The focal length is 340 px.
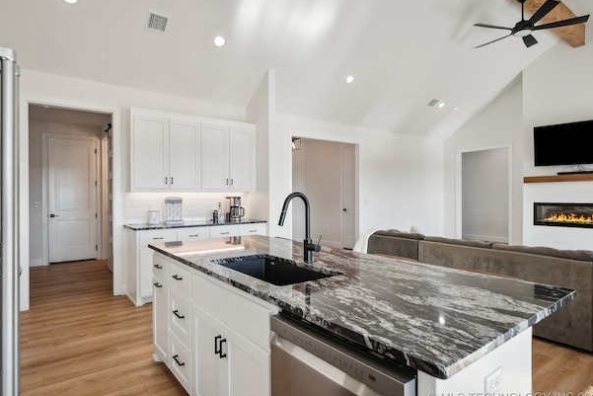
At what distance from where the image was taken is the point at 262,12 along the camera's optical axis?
398 cm

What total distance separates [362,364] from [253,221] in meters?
4.30

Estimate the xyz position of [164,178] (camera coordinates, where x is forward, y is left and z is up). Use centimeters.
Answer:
(450, 175, 26)

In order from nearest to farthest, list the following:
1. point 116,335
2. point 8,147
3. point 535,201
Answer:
1. point 8,147
2. point 116,335
3. point 535,201

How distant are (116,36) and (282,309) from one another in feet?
12.7

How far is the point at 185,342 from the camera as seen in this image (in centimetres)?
211

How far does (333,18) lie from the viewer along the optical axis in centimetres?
430

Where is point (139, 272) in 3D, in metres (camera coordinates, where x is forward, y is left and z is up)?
(4.00, 1.84, -0.87)

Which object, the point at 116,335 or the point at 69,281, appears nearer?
the point at 116,335

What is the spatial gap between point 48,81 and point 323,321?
15.0 feet

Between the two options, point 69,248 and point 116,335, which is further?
point 69,248

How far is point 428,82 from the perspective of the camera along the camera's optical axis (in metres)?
6.10

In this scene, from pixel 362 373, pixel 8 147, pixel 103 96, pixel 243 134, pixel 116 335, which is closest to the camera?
pixel 362 373

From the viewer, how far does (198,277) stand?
1.93 meters

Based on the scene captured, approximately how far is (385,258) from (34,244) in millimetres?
6936

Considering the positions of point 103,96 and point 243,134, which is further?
point 243,134

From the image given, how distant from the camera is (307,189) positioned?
8905 millimetres

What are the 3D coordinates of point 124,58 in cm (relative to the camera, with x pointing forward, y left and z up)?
(408, 206, 167)

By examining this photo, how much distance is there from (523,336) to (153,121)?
14.5 feet

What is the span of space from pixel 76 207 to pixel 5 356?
21.7ft

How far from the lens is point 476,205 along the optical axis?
9.16 m

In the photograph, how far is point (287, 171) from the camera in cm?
579

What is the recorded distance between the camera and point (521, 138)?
268 inches
